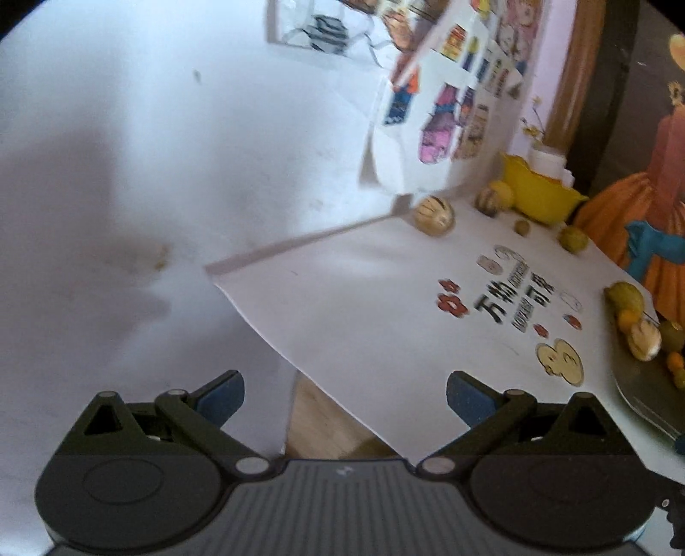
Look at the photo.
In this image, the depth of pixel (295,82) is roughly 19 centimetres.
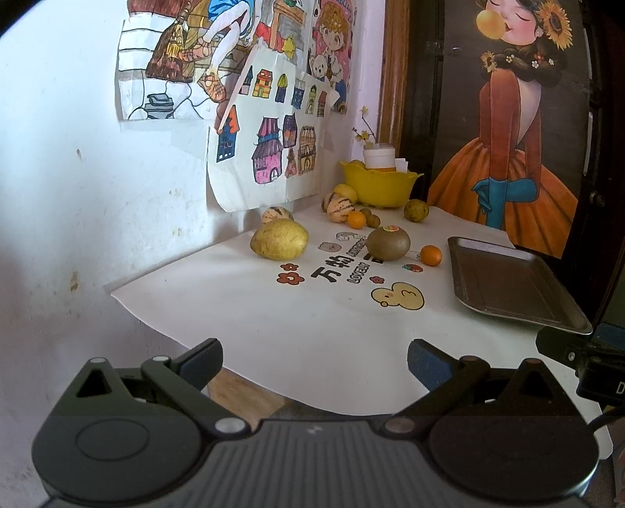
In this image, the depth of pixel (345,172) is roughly 70 centimetres.
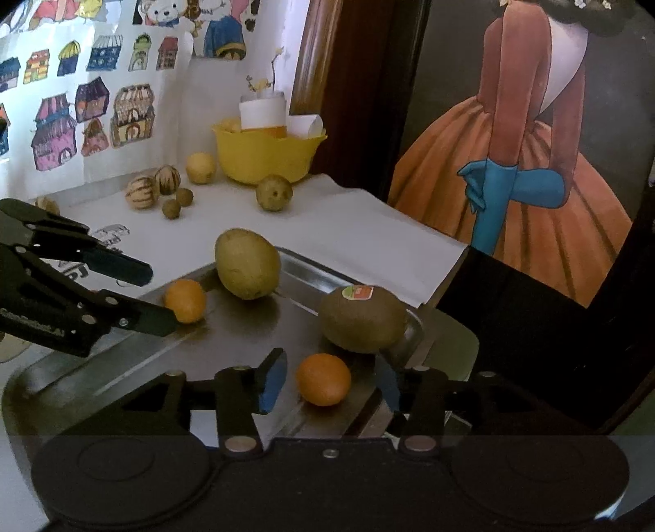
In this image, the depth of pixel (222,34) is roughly 40 centimetres.
